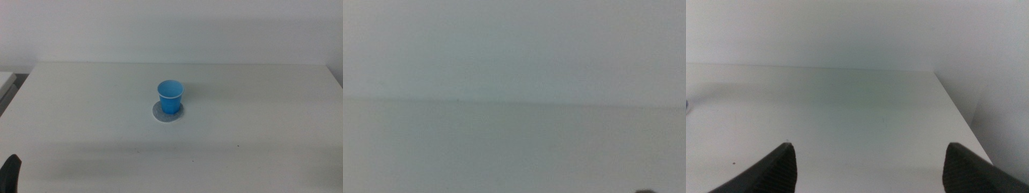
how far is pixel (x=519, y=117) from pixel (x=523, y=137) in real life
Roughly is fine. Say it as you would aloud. fifty-seven millimetres
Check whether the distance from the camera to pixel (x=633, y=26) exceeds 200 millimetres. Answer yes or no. yes
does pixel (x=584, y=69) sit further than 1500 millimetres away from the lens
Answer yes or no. no
